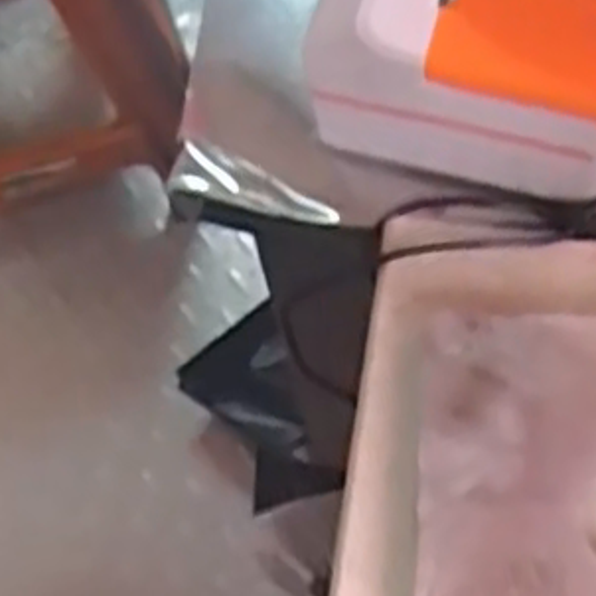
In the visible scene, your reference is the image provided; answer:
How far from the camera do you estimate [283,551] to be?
0.649 meters

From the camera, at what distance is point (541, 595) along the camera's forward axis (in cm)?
43.3

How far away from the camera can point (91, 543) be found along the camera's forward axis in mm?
1274

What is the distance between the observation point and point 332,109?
1.604ft

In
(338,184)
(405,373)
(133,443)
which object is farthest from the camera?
(133,443)

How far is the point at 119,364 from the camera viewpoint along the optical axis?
52.22 inches

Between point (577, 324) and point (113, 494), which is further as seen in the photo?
point (113, 494)

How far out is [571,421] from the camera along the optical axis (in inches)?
17.75

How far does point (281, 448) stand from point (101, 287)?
0.265m

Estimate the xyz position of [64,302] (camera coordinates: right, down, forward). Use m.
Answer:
(-0.237, 0.003, 1.350)

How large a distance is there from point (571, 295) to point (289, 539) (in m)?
0.230

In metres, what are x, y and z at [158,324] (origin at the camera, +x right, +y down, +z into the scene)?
(-0.139, 0.026, 1.327)

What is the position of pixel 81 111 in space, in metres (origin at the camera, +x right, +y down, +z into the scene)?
(-0.225, -0.195, 1.357)

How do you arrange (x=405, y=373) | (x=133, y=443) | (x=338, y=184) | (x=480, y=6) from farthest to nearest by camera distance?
(x=133, y=443) → (x=338, y=184) → (x=405, y=373) → (x=480, y=6)

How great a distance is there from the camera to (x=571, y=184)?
476mm

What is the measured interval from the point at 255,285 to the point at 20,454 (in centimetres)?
27.9

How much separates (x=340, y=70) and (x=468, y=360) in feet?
0.378

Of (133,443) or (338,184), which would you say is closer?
(338,184)

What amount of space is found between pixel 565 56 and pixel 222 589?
2.987ft

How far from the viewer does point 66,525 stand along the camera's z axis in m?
1.282

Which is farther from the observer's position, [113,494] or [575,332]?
[113,494]

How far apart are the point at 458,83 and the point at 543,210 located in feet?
0.250

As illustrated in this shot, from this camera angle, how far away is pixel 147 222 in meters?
1.331
